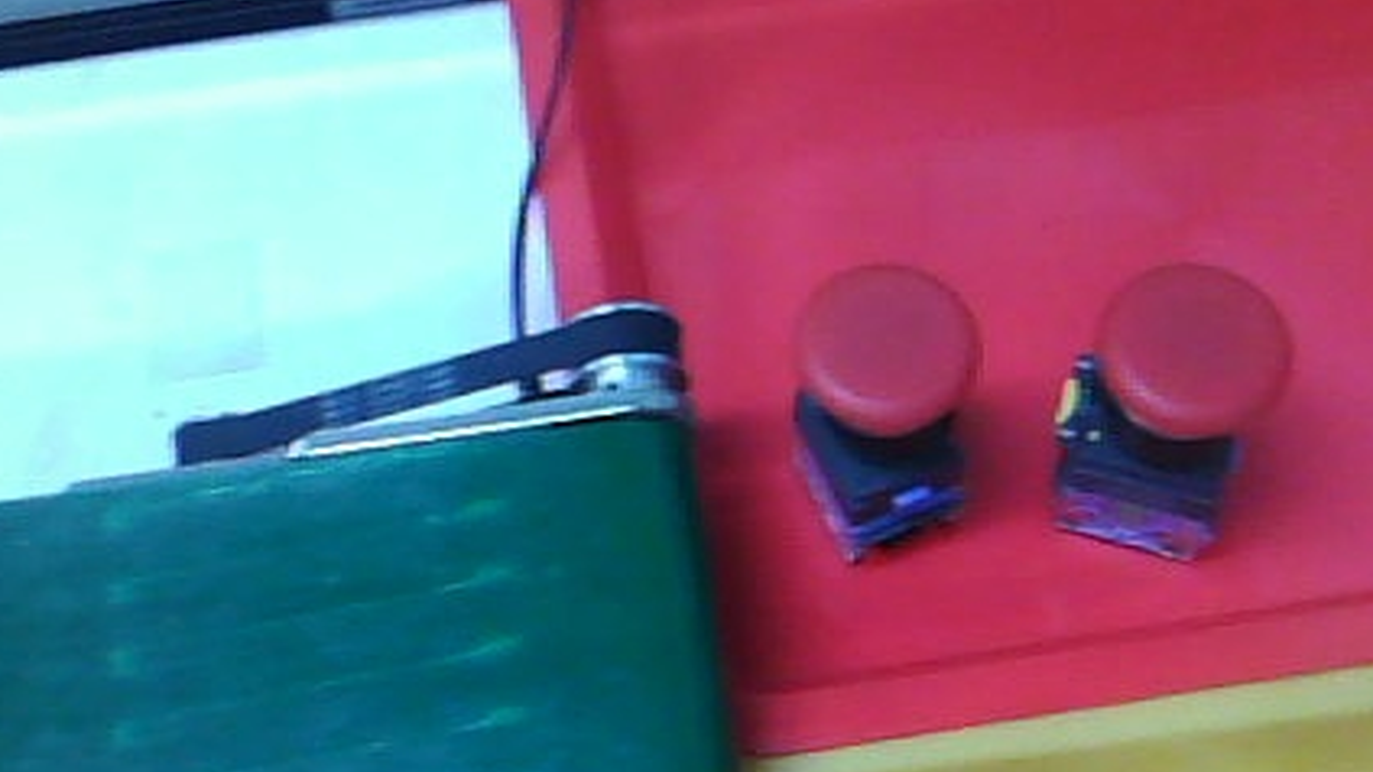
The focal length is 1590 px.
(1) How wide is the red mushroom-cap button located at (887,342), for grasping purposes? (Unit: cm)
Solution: Roughly 3.7 centimeters
